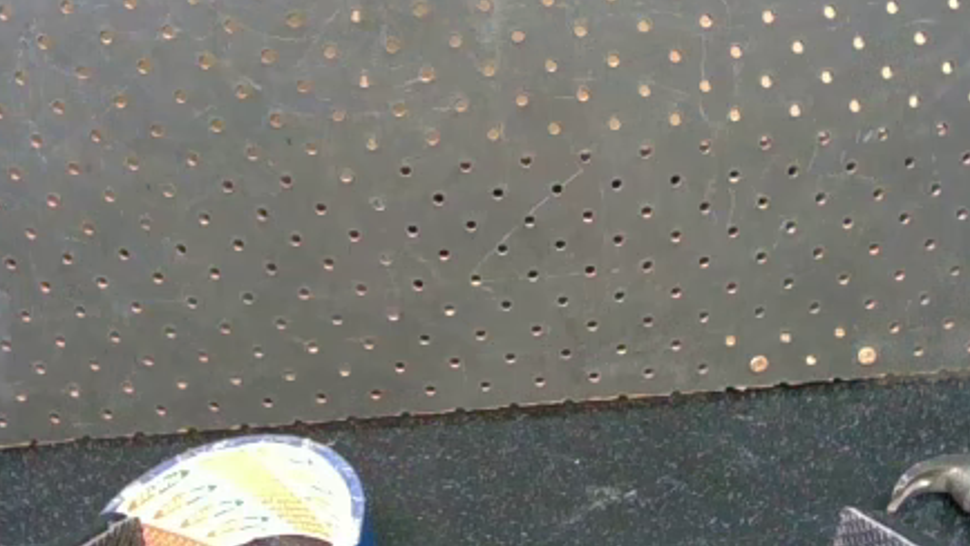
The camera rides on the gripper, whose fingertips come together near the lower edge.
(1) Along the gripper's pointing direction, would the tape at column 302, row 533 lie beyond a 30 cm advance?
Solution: no
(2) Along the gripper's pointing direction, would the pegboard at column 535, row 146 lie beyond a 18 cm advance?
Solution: yes
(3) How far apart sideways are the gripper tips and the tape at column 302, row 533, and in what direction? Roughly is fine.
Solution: 8 cm left, roughly.
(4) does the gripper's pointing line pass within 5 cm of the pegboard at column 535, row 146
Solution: yes
